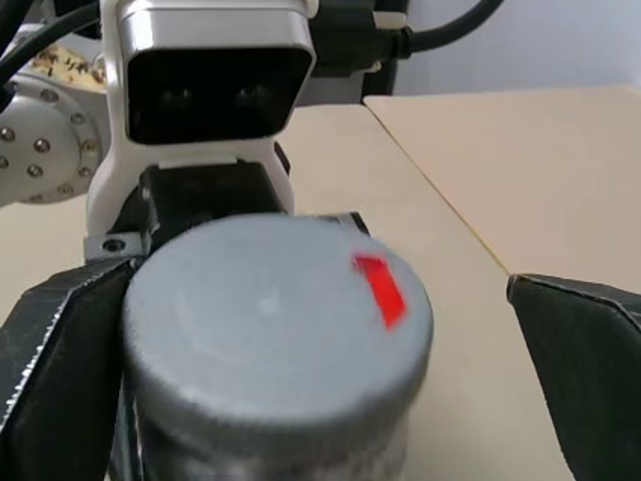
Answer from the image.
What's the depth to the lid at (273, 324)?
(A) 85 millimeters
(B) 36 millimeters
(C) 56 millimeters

A

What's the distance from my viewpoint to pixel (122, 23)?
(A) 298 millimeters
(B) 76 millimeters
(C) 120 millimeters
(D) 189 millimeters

C

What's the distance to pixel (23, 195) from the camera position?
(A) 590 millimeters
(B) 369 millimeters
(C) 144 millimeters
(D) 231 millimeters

D

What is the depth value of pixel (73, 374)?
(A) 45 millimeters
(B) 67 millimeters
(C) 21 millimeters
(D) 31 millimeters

B

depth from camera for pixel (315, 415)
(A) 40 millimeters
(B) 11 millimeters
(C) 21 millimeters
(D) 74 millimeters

D

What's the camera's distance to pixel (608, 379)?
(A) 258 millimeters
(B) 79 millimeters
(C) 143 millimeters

B

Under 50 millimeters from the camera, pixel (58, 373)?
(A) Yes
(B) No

B

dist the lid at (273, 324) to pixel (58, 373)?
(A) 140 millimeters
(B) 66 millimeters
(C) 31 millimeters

C

